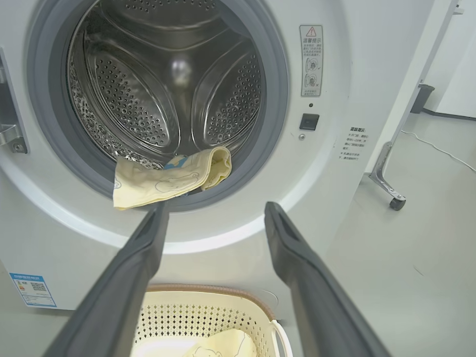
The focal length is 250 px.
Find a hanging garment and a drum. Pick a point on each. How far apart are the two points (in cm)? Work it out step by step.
Hanging garment: at (169, 178), depth ≈ 42.4 cm
Drum: at (164, 85), depth ≈ 41.7 cm
Offset across the image ≈ 15.4 cm
Depth offset = 42.4 - 41.7 = 0.7 cm
Distance = √(offset across the image² + depth offset²) = √(15.4² + 0.7²) = 15.4 cm
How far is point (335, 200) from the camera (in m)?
0.387
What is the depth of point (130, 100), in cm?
43.3
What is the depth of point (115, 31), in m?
0.366
